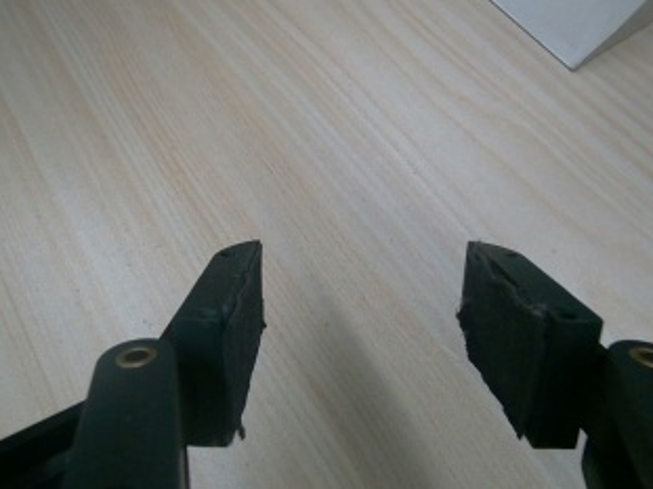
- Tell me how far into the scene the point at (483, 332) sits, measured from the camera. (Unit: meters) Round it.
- Approximately 0.09 m.
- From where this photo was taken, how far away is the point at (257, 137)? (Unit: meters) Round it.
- Approximately 0.18 m.
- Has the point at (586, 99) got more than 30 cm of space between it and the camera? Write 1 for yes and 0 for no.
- 0
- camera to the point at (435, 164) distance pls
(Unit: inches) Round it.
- Approximately 7 in.
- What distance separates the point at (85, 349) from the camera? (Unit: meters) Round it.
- Approximately 0.15 m.
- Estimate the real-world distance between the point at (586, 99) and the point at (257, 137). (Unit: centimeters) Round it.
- Approximately 13 cm.
